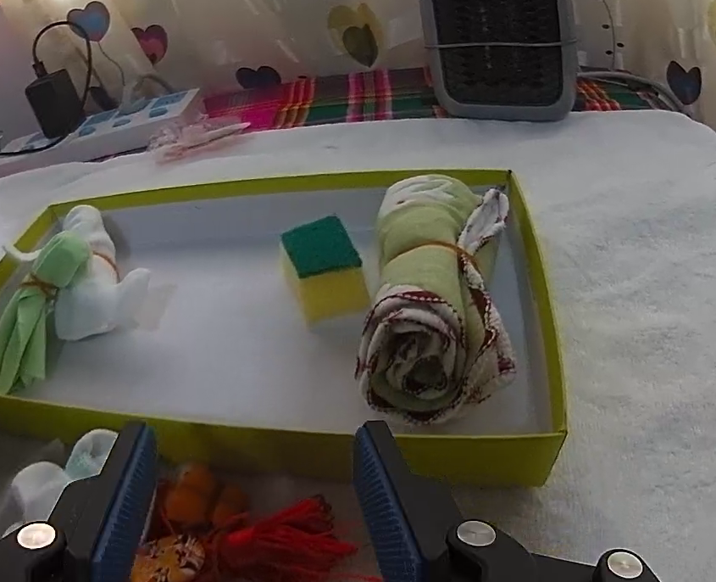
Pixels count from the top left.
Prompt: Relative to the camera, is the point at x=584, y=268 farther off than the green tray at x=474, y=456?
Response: Yes

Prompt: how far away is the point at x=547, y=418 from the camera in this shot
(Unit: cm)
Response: ~16.3 cm

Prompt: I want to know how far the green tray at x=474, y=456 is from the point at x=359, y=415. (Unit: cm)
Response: ~5.3 cm

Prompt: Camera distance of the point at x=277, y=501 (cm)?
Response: ~16.7 cm

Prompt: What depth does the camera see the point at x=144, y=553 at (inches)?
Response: ~5.6 in

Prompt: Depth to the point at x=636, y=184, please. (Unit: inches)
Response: ~11.2 in

